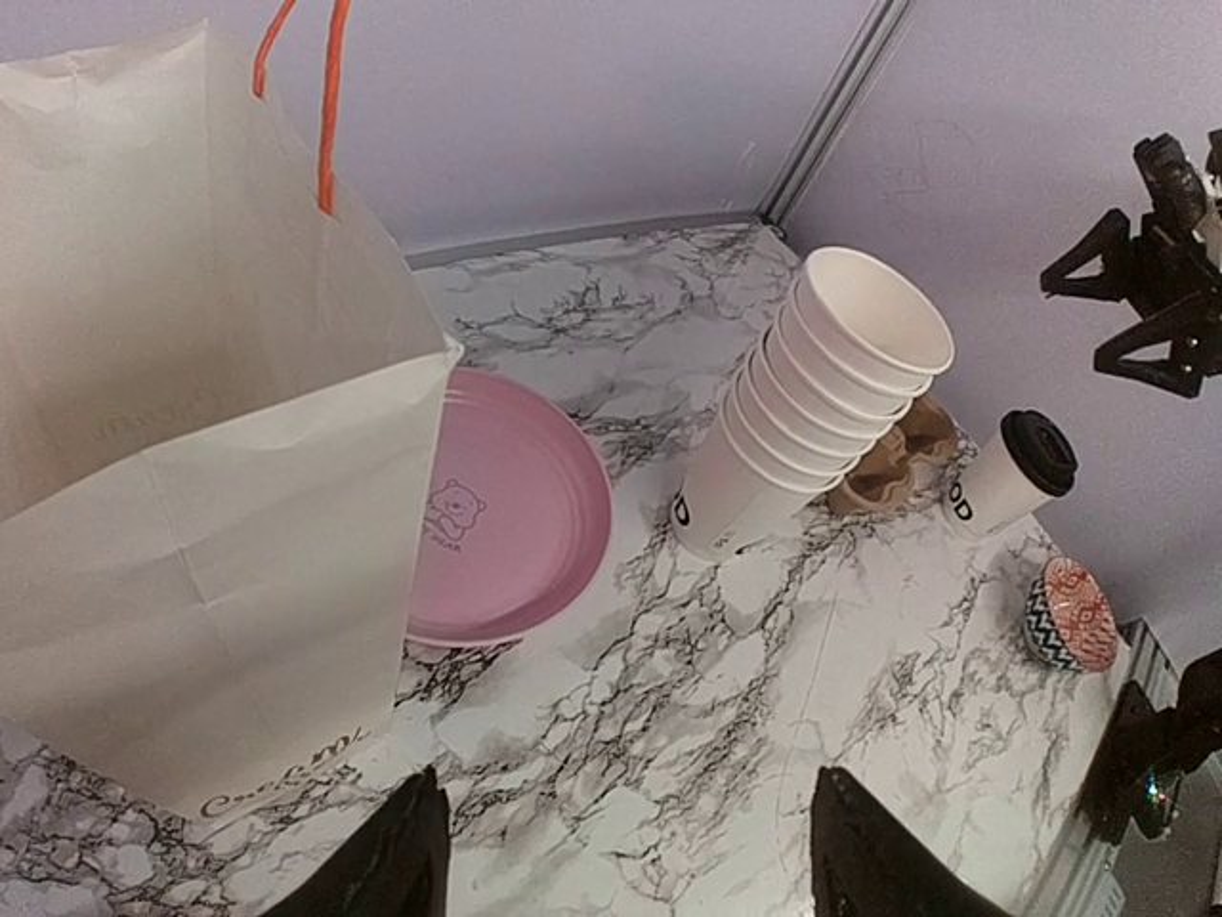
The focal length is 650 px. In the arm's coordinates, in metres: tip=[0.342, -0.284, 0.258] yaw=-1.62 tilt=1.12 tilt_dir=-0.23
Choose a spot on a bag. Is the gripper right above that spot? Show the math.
Bag: pixel (277, 447)
Going straight down, the gripper lands at: (461, 862)
Gap right in the picture ≈ -0.064 m
Gap up in the picture ≈ 0.045 m
Picture right, in the arm's axes = (cos(yaw), sin(yaw)) = (cos(-1.62), sin(-1.62)) = (-0.049, -0.999)
Picture up, in the arm's axes = (-sin(yaw), cos(yaw)) = (0.999, -0.049)
Move = gap right × picture right + gap up × picture up = -0.064 × (-0.049, -0.999) + 0.045 × (0.999, -0.049) = (0.048, 0.062) m
Target = tip + move = (0.342, -0.284) + (0.048, 0.062) = (0.390, -0.222) m
Distance to move = √(0.048² + 0.062²) = 0.078 m
Lined up (within 0.02 m)? 0.078 ≥ 0.02, so no
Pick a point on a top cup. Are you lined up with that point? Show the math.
Top cup: pixel (875, 323)
Going straight down, the gripper lands at: (461, 862)
Gap right in the picture ≈ 0.161 m
Gap up in the picture ≈ 0.244 m
Picture right, in the arm's axes = (cos(yaw), sin(yaw)) = (cos(-1.62), sin(-1.62)) = (-0.049, -0.999)
Picture up, in the arm's axes = (-sin(yaw), cos(yaw)) = (0.999, -0.049)
Move = gap right × picture right + gap up × picture up = 0.161 × (-0.049, -0.999) + 0.244 × (0.999, -0.049) = (0.236, -0.173) m
Target = tip + move = (0.342, -0.284) + (0.236, -0.173) = (0.578, -0.457) m
Distance to move = √(0.236² + (-0.173)²) = 0.293 m
Lined up (within 0.02 m)? 0.293 ≥ 0.02, so no
